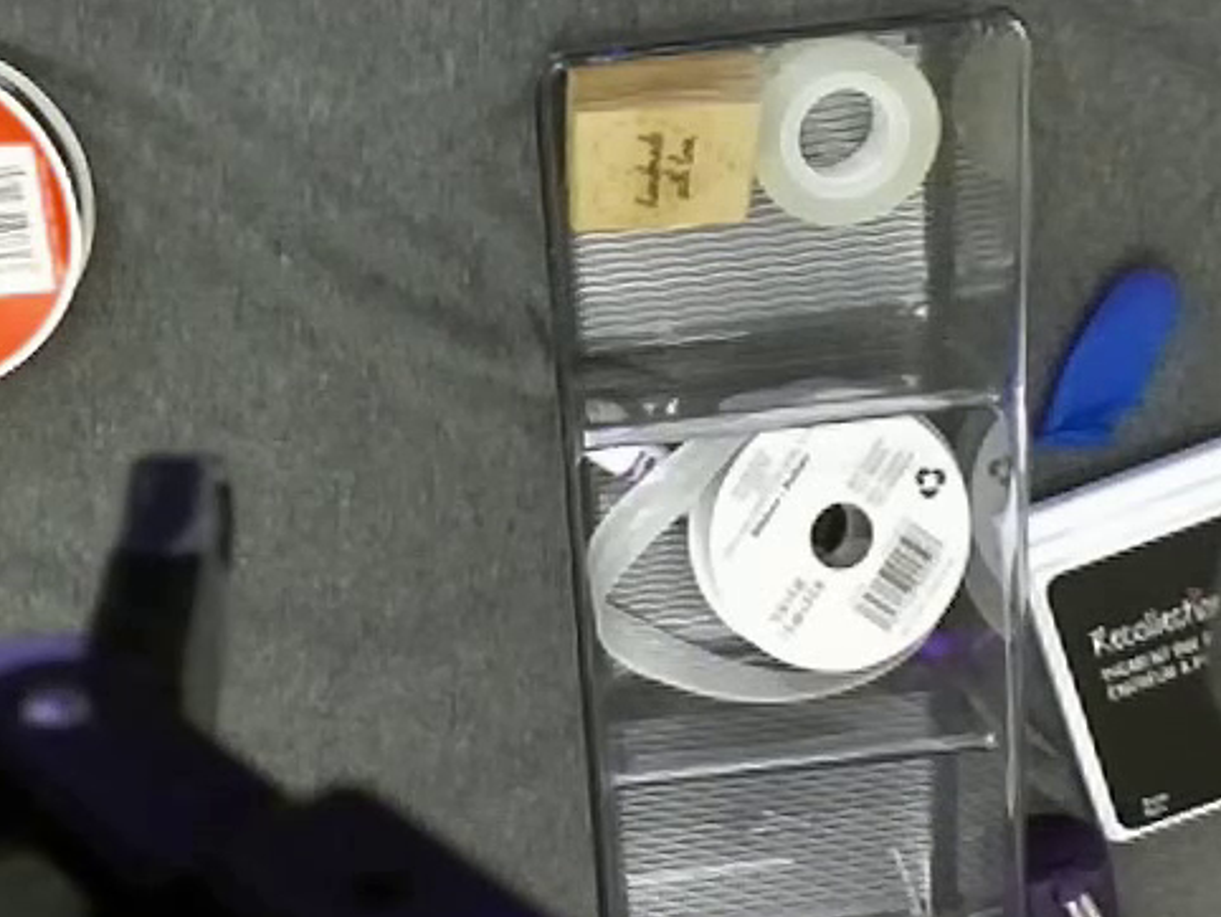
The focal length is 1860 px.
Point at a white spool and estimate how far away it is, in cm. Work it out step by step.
Pixel: (839, 193)
Edges: (849, 39), (849, 224)
Apparent size = 224 - 39 = 185 px
Physical size ~ 5.3 cm
Depth = focal length * physical size / apparent size = 1860 * 5.3 / 185 = 53.3 cm
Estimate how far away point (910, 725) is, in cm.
60.0
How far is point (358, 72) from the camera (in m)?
0.529
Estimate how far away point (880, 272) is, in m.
0.552
